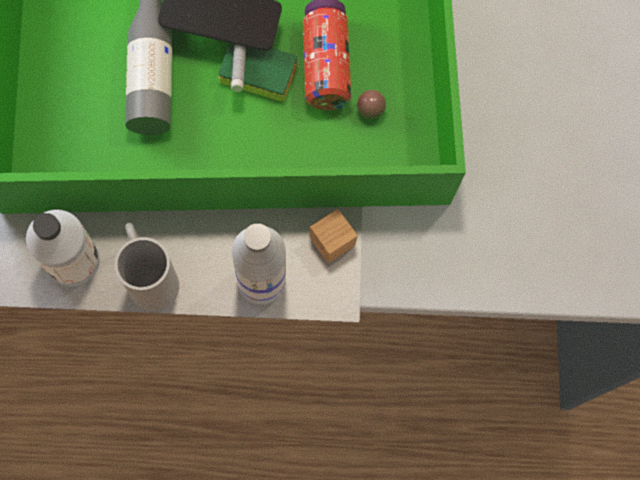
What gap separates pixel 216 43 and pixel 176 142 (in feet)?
0.524

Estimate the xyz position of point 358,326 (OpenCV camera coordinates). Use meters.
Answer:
(0.083, 0.187, 2.080)

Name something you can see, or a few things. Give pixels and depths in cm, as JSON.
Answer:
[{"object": "sponge", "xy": [262, 71], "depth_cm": 131.9}, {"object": "jar", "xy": [326, 55], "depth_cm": 129.1}]

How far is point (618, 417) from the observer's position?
2.039 metres

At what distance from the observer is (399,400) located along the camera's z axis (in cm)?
203.6

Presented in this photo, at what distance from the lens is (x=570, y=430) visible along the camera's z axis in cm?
202.8

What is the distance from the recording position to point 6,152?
127.1cm

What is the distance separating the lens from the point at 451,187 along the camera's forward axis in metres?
1.237

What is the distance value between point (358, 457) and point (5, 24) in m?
1.144

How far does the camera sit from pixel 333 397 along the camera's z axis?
6.670 feet

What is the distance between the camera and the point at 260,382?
6.685 feet

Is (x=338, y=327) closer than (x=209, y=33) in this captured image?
No

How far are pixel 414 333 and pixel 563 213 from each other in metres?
0.820

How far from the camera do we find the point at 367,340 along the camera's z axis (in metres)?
2.072

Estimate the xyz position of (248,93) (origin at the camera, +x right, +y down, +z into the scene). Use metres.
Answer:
(-0.099, -0.204, 1.339)

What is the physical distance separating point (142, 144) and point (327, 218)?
0.917ft

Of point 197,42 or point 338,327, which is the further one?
point 338,327

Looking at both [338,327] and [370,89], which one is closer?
[370,89]
